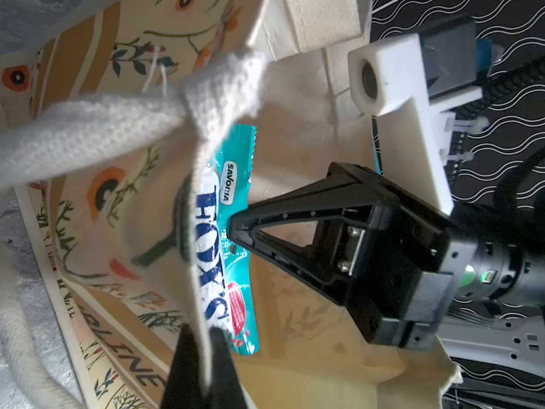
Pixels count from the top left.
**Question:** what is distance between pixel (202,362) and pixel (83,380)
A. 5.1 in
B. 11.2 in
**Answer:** B.

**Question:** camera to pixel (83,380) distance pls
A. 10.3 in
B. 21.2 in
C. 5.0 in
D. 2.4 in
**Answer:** A.

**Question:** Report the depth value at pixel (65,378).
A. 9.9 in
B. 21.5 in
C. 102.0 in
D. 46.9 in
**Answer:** A.

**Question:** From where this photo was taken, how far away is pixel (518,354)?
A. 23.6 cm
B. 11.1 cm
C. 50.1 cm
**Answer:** C.

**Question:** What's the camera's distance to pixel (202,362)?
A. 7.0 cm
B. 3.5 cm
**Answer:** A.

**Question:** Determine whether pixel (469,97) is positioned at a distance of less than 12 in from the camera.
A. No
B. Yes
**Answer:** B.

